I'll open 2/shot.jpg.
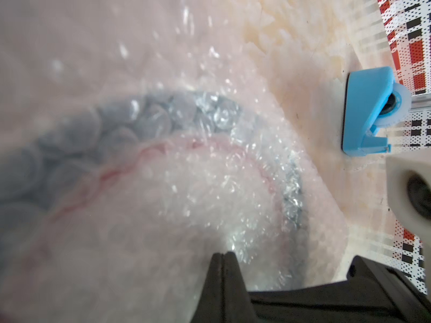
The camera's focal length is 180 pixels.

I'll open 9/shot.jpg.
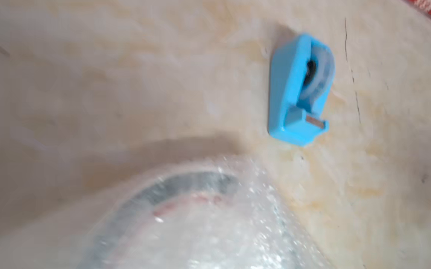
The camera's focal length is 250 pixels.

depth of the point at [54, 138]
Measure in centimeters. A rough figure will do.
18 centimetres
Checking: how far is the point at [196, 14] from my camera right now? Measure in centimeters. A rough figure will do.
26 centimetres
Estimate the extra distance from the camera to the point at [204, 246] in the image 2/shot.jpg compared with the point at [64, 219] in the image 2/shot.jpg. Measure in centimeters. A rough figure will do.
3 centimetres
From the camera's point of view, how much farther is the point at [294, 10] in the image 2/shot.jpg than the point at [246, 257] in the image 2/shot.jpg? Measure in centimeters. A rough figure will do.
3 centimetres
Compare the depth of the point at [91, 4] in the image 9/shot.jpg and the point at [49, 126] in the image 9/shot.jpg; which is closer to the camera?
The point at [49, 126] in the image 9/shot.jpg
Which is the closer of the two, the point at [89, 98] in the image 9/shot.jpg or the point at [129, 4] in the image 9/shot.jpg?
The point at [89, 98] in the image 9/shot.jpg
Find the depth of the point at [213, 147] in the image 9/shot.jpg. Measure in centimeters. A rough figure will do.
23 centimetres
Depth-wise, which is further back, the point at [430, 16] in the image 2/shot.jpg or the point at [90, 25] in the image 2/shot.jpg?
The point at [430, 16] in the image 2/shot.jpg
